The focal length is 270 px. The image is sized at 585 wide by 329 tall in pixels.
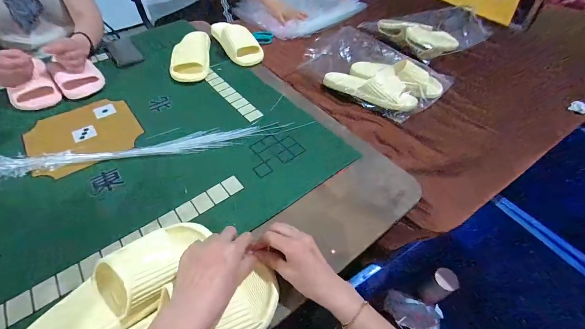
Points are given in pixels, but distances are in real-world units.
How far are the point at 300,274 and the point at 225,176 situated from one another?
0.848 feet

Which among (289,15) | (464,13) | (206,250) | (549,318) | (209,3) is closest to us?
(206,250)

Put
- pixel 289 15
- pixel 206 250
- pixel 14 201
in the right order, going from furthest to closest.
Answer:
pixel 289 15 → pixel 14 201 → pixel 206 250

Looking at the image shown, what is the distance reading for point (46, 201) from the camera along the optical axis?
50.4cm

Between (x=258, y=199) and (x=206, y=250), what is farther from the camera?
(x=258, y=199)

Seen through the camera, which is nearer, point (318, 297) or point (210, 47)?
point (318, 297)

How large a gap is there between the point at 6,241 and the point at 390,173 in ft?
2.212

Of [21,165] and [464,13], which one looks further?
[464,13]

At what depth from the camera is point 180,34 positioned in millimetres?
974

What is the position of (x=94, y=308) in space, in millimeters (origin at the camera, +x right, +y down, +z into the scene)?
(-273, 199, 376)

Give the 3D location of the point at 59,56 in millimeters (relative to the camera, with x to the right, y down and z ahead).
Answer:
(-597, -276, 699)

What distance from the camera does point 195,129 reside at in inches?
25.23

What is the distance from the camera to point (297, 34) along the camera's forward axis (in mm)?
963

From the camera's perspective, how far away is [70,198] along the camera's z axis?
512 mm

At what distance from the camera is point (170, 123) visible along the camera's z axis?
0.660 m

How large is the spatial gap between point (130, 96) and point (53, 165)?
0.817 feet

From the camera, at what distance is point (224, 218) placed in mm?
483

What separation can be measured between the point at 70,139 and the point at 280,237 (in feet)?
1.839

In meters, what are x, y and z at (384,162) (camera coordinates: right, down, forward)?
(0.184, -0.003, 0.545)

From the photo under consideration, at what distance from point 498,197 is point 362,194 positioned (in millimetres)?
367

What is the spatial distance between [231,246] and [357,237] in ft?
0.708

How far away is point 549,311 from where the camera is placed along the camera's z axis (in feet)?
2.129

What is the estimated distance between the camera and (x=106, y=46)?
2.936 feet
